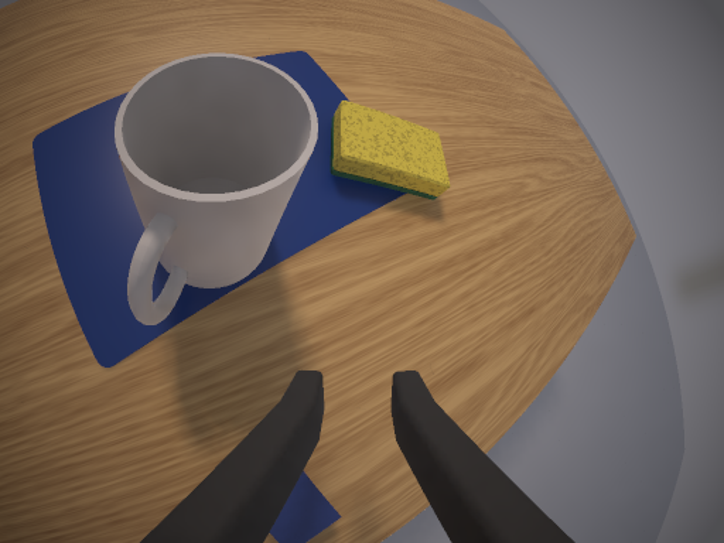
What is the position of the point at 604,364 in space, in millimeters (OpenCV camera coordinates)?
(1561, 596, 1566)

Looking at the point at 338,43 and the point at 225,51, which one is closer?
the point at 225,51

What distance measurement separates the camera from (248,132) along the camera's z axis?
0.16 meters

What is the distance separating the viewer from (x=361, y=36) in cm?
35.0

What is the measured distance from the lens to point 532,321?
12.10 inches

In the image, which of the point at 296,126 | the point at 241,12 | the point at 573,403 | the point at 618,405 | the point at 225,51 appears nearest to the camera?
the point at 296,126

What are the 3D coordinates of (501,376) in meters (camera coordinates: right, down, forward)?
(0.129, 0.098, 0.264)

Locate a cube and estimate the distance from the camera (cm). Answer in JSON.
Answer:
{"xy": [303, 514], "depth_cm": 13.1}

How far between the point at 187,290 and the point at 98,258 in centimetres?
6.7

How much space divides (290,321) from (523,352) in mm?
234

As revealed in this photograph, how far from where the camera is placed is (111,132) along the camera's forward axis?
0.575 ft

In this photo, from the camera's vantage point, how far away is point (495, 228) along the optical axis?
1.066 feet

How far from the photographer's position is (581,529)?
1.10 metres

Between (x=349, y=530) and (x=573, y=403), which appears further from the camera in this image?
(x=573, y=403)

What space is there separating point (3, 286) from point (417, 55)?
53.9cm

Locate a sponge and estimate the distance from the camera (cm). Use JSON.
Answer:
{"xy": [386, 152], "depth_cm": 24.7}

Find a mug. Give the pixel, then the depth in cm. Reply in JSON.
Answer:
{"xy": [209, 150], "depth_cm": 17.3}

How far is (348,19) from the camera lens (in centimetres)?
35.6

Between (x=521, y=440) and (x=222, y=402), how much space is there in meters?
1.34

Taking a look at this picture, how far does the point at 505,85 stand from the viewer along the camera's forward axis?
0.51 metres
